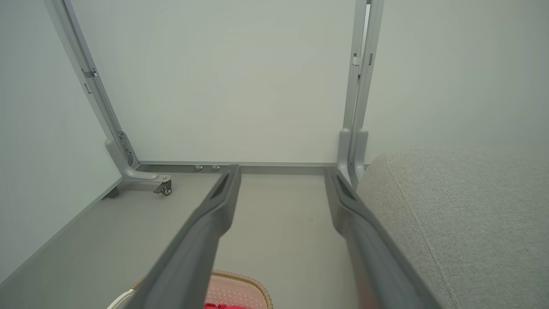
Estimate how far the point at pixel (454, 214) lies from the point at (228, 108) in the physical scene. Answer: I'd say 72.9 centimetres.
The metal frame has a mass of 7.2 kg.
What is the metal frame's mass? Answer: The metal frame has a mass of 7.2 kg.
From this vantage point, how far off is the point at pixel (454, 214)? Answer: 28.3 centimetres.
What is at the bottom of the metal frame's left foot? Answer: A caster wheel
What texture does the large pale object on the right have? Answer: It has a woven, fabric-like texture.
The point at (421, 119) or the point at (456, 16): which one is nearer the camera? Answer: The point at (456, 16), it seems.
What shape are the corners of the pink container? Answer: The container's visible corner is rounded.
